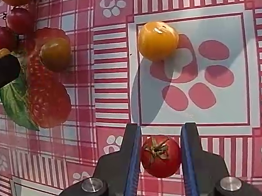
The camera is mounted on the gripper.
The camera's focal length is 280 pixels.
<question>dist the lone yellow tomato seen at 158,41 to the red cherry tomato seen at 160,155?
a. 4.0 cm
b. 6.1 cm</question>
<answer>b</answer>
<question>What gripper opening do I need for the lone yellow tomato seen at 158,41?</question>
<answer>2.3 cm</answer>
<question>distance from camera to the lone yellow tomato seen at 158,41?
a. 27.2 cm
b. 14.6 cm</question>
<answer>b</answer>
